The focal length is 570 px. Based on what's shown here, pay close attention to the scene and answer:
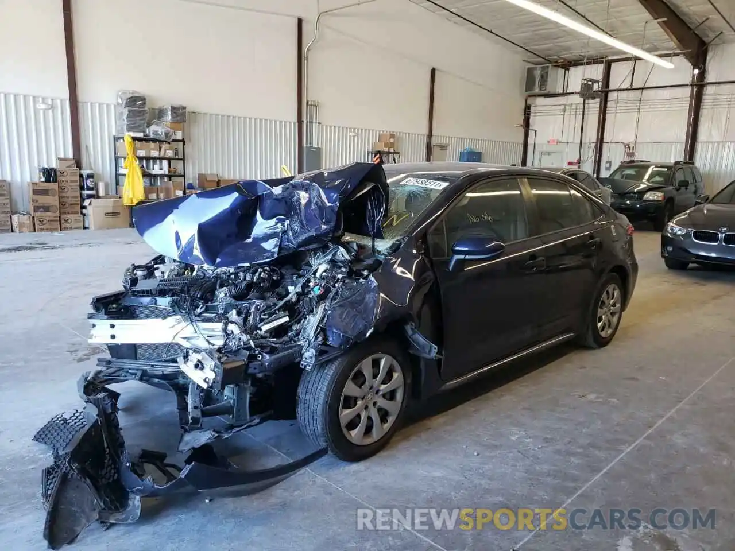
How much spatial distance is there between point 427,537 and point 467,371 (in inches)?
44.7

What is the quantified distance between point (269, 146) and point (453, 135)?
7265mm

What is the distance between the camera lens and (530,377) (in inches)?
161

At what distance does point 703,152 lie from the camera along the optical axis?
18.2m

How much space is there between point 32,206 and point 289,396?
10049 mm

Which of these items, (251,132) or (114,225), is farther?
(251,132)

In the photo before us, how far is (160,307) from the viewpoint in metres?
2.90

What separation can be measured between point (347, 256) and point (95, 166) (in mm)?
10816

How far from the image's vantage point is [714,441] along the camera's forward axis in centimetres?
321

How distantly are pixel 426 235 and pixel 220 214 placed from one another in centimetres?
112

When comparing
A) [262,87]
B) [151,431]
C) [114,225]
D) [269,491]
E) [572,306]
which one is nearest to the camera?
[269,491]

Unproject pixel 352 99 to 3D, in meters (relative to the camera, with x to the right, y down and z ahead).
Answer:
(-0.42, -4.90, 15.95)

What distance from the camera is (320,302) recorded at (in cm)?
274

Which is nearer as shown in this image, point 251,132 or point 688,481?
point 688,481

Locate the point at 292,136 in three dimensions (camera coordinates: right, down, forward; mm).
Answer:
(-1945, -3615, 14859)

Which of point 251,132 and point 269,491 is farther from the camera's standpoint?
point 251,132

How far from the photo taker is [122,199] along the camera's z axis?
11.6 metres

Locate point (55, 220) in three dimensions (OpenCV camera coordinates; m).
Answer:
(-5.97, -1.06, 10.97)

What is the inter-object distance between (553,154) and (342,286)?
2066cm

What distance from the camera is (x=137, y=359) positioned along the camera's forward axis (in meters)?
2.92

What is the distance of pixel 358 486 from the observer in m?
2.67

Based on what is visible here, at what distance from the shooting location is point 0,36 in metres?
10.5

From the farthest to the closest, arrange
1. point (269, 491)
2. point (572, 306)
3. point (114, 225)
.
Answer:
point (114, 225)
point (572, 306)
point (269, 491)
